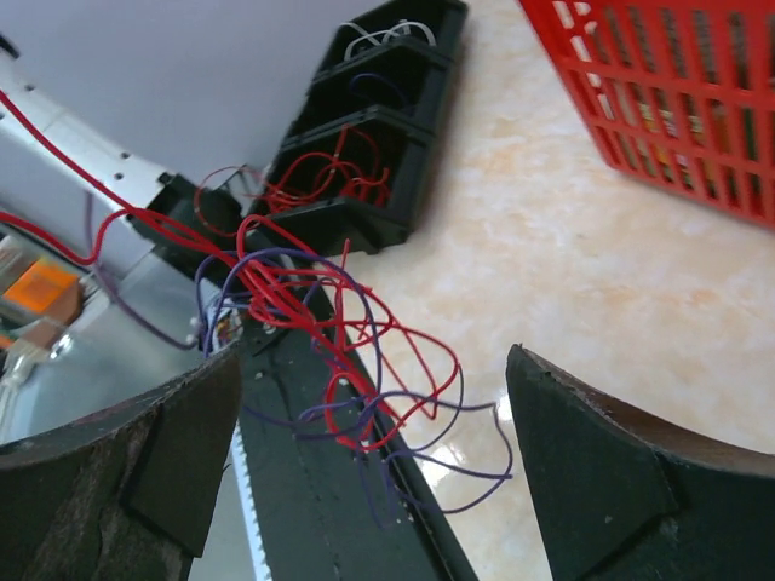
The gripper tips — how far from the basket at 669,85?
21.1 cm
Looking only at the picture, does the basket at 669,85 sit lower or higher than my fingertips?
higher
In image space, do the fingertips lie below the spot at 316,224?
yes
